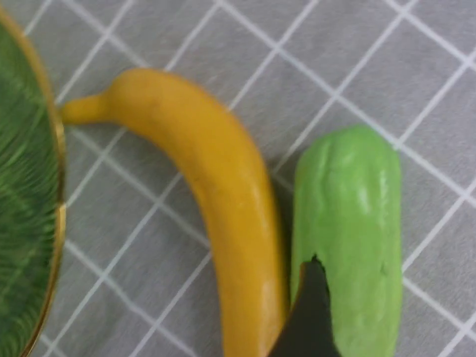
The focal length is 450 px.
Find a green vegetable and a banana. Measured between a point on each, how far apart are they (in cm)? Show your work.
Green vegetable: pixel (348, 172), depth ≈ 17.7 cm
Banana: pixel (151, 102), depth ≈ 20.2 cm
Difference in the image plane ≈ 8.9 cm
Depth difference = 20.2 - 17.7 = 2.5 cm
Total distance = √(difference in the image plane² + depth difference²) = √(8.9² + 2.5²) = 9.2 cm
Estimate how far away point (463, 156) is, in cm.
21.1
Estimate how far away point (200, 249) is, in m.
0.232
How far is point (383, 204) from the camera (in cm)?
17.6
